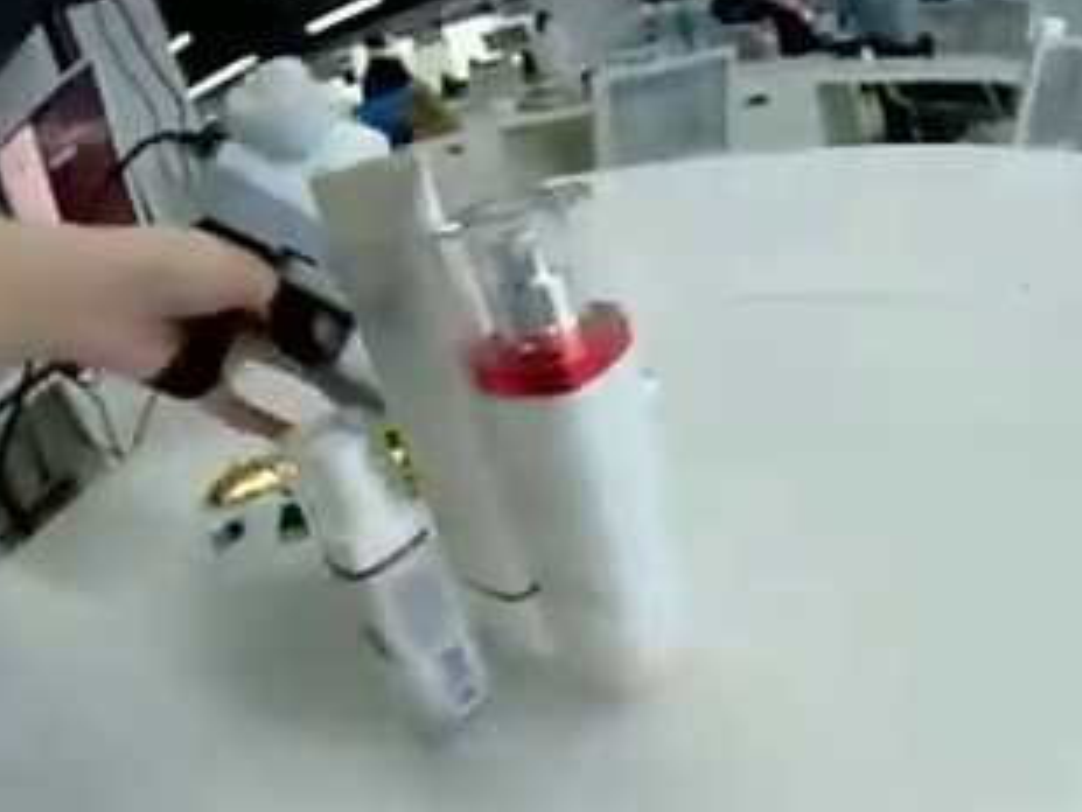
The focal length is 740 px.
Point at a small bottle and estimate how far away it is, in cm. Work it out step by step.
Position in the image: (369, 530)
Edges: (353, 594), (438, 551)
Apparent size = √((438 − 353)² + (594 − 551)²) = 95 px
Real size ≈ 2.9 cm
Depth = focal length × real size ÷ apparent size = 740 × 2.9 ÷ 95 = 22.6 cm
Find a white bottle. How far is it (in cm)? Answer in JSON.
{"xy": [565, 390], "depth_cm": 18.6}
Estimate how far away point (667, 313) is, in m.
0.513
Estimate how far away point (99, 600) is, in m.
0.436
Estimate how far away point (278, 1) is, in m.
4.404
